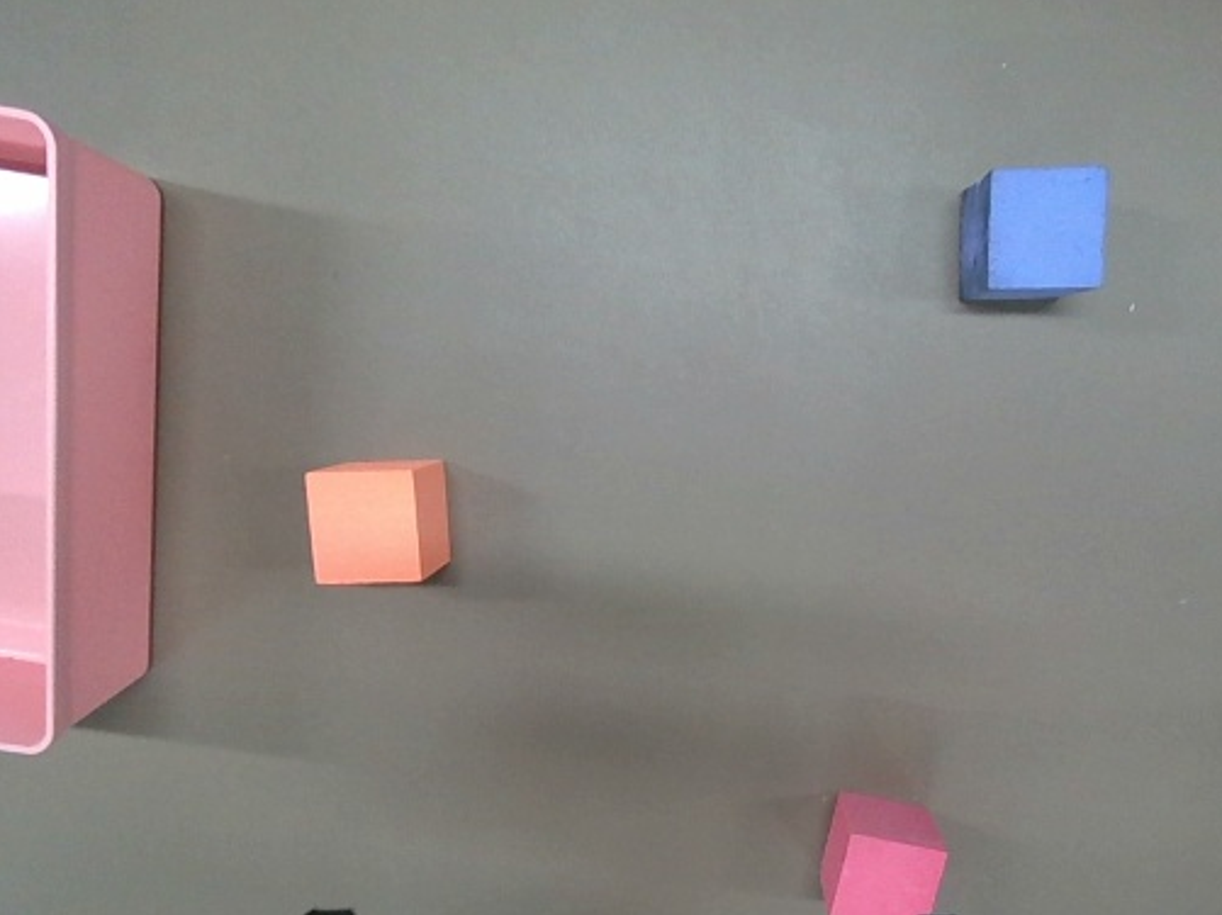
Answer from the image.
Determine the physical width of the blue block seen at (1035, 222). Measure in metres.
0.072 m
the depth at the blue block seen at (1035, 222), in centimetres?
47.2 cm
